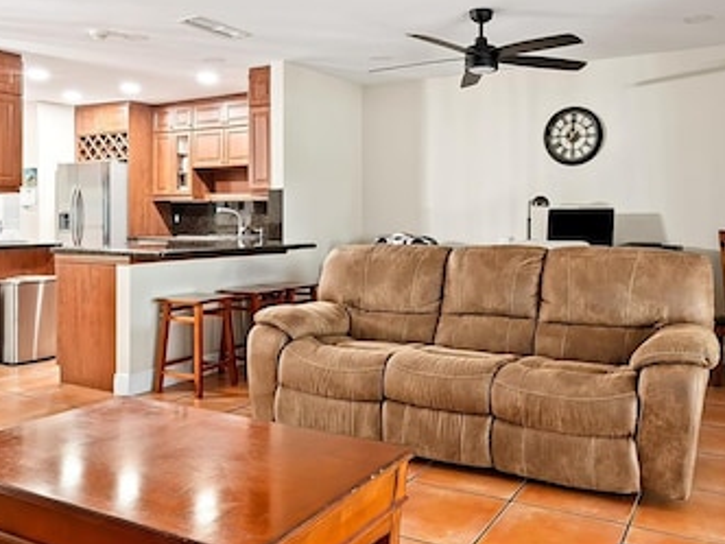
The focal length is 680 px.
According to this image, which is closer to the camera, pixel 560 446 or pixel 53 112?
pixel 560 446

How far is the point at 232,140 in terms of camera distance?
7.46 metres

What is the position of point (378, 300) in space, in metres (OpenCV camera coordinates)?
(0.11, 0.16, 4.04)

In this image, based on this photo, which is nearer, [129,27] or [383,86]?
[129,27]

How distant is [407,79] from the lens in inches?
260

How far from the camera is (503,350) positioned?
11.9 ft

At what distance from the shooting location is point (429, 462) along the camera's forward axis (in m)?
3.37

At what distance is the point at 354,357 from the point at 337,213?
334 cm

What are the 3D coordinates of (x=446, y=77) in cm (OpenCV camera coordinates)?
(83, -190, 648)

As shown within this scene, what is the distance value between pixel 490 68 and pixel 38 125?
616 centimetres

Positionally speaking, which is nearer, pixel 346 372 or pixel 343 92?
pixel 346 372

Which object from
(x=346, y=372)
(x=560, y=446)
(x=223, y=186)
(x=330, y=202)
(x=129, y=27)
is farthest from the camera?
(x=223, y=186)

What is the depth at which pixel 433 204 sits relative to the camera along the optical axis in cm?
664

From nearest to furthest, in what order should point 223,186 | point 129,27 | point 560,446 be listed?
point 560,446, point 129,27, point 223,186

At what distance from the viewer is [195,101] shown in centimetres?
779

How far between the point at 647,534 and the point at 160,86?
620 centimetres

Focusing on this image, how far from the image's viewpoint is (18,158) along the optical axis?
19.0 feet

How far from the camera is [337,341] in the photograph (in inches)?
151

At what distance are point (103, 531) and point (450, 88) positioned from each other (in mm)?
5560

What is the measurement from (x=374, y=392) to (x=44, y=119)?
671 centimetres

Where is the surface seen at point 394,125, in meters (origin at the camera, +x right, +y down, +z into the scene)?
(0.34, -1.49, 6.82)

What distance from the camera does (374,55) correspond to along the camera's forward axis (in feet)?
18.5

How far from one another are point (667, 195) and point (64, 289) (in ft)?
15.4
